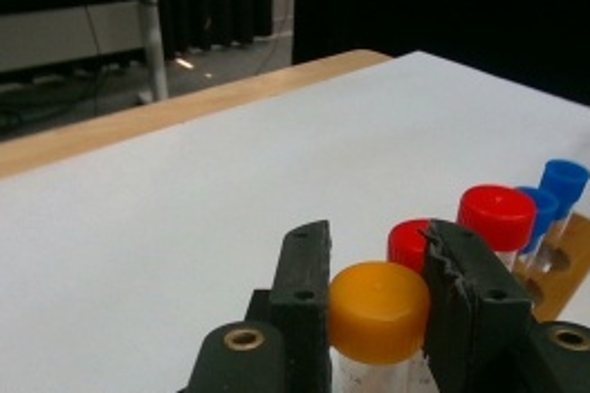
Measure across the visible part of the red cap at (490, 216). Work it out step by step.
Actual size ≈ 2.0 cm
Edge pixels: (458, 210), (531, 224)
Size in pixels = √((531 − 458)² + (224 − 210)²) = 74 px
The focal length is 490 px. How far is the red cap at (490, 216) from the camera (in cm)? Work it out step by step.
Distance = focal length × actual size / size in pixels = 490 × 2.0 / 74 = 13.2 cm
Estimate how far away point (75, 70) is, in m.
2.09
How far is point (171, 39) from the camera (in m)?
2.28
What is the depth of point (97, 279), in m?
0.29
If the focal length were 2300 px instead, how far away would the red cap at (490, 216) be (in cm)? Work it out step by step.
Distance = focal length × actual size / size in pixels = 2300 × 2.0 / 74 = 62.2 cm
